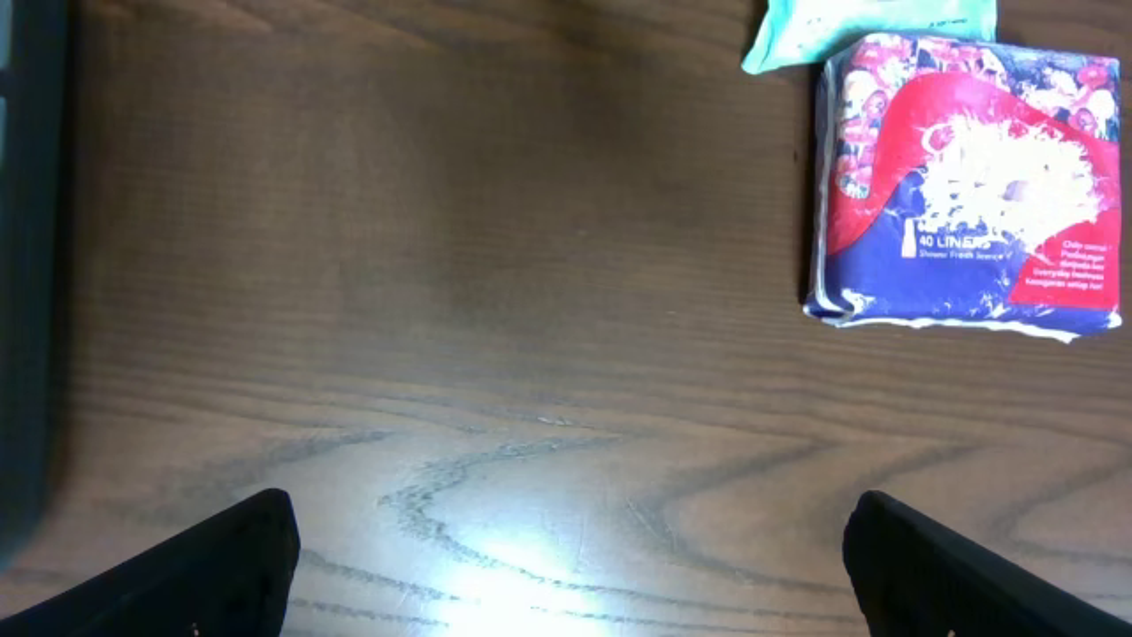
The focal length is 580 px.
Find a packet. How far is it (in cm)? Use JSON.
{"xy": [968, 220], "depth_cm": 23.8}
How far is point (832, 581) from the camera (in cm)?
29.0
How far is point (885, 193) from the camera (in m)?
0.24
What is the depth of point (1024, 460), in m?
0.30
